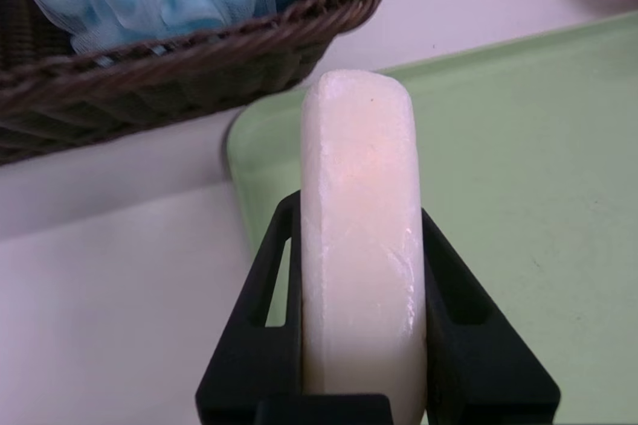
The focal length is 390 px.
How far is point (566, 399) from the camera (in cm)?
20.6
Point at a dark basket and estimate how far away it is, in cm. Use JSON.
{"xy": [29, 100], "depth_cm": 15.2}
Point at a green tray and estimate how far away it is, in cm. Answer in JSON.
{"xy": [560, 113], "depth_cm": 25.5}
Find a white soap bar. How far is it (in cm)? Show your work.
Position in the image: (362, 218)
Edges: (301, 249), (422, 247)
Apparent size = sqrt((422 - 301)**2 + (249 - 247)**2) = 121 px
Actual size ~ 2.9 cm
Depth = focal length * actual size / apparent size = 390 * 2.9 / 121 = 9.3 cm
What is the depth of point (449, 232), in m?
0.232
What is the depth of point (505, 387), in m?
0.065
